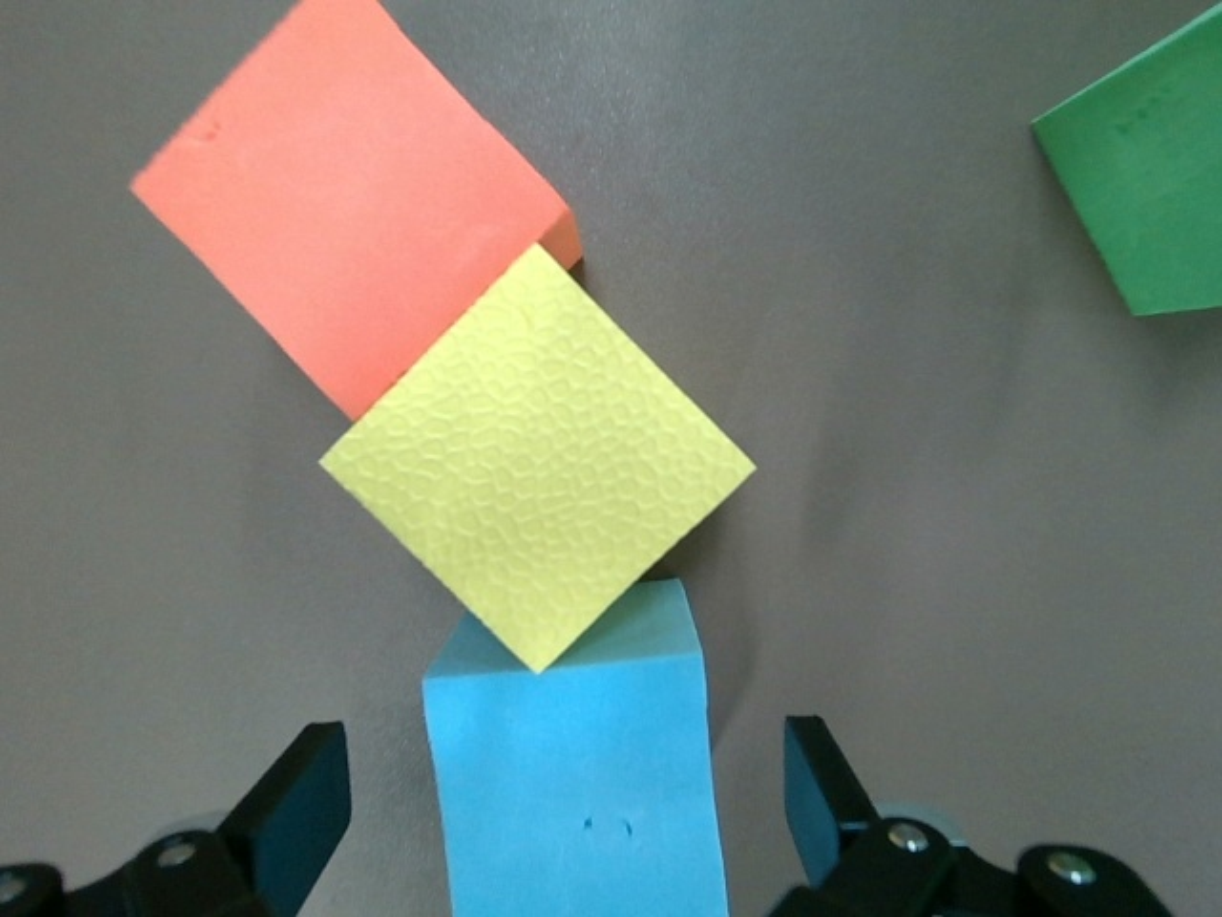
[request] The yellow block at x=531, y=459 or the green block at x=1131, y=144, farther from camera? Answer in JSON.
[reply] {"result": "green block"}
